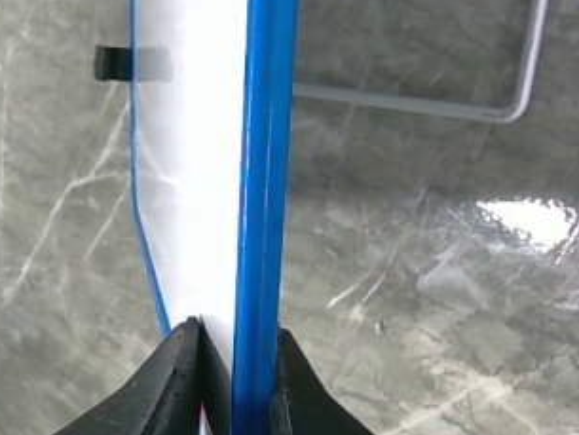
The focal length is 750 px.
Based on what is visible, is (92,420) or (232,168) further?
(232,168)

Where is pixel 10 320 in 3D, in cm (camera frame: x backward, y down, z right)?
(-42.6, 6.0, -16.3)

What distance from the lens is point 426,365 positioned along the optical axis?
0.887ft

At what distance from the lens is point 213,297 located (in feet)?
0.44

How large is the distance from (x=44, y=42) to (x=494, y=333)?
0.24 meters

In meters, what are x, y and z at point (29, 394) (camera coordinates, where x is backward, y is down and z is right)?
(-0.431, 0.105, -0.154)

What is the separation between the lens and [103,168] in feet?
1.14

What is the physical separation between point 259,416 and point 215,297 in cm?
2.4

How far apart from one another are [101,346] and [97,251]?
5.2cm

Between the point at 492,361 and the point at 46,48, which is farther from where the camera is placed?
the point at 46,48

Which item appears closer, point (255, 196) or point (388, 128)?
point (255, 196)

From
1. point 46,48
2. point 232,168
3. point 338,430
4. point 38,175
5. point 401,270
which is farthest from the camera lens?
point 38,175

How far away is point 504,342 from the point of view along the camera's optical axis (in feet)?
0.82

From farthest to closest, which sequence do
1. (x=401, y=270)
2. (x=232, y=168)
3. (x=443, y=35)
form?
(x=401, y=270), (x=443, y=35), (x=232, y=168)

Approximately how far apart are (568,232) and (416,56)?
7.4 cm

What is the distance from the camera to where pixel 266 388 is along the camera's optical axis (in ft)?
0.38

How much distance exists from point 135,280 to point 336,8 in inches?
6.45

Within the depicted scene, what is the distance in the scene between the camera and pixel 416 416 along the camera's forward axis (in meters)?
0.28

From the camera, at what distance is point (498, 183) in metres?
0.24

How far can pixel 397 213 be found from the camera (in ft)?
0.86

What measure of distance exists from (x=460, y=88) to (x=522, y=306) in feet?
0.24

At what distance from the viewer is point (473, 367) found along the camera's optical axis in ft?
0.85

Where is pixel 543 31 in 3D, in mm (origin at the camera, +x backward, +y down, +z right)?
(-223, -54, 74)
